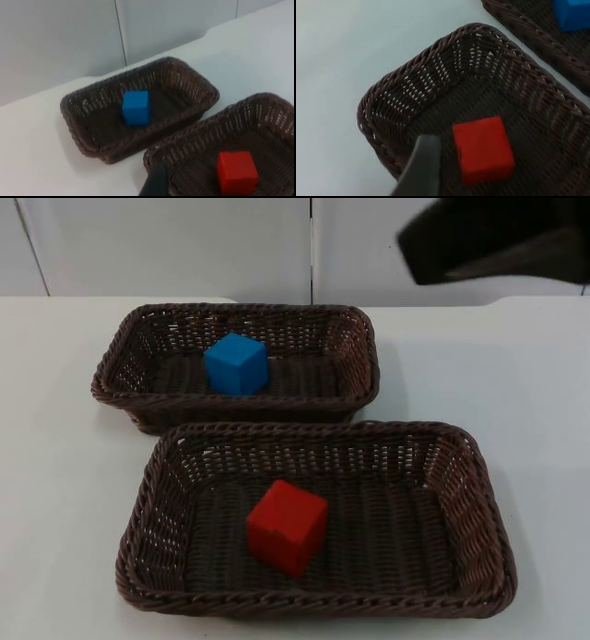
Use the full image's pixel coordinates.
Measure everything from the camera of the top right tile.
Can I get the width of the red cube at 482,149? ~5.1 centimeters.
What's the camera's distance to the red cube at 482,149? ~38.5 centimeters.
